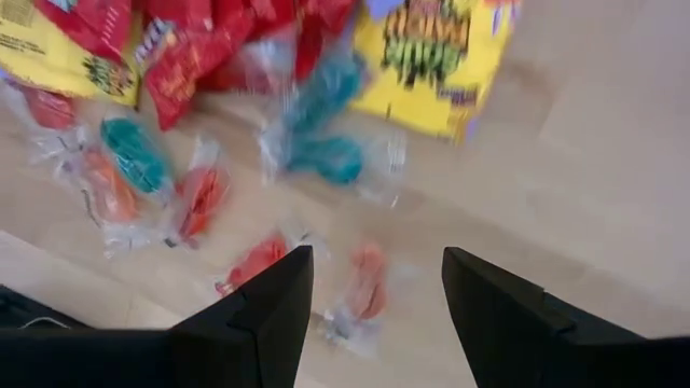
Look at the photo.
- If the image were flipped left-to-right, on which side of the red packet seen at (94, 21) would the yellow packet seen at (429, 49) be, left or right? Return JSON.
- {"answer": "left"}
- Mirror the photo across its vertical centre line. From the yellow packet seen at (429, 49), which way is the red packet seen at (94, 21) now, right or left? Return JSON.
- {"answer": "right"}
